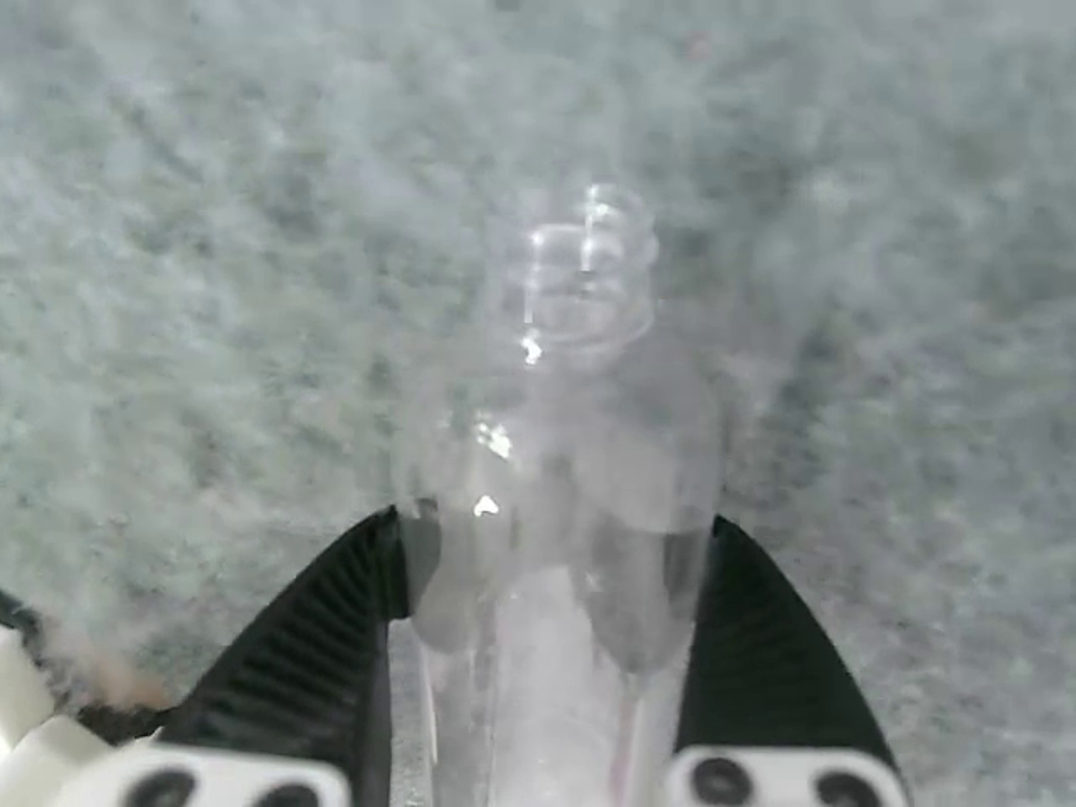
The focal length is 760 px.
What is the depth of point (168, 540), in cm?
15.7
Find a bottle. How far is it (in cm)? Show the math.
Pixel: (562, 453)
Edges: (402, 495), (717, 495)
Span in the image = 717 - 402 = 315 px
Physical span ≈ 5.1 cm
Depth = focal length × physical span / span in the image = 760 × 5.1 / 315 = 12.3 cm
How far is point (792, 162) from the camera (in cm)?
9.7
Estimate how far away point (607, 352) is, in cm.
10.7
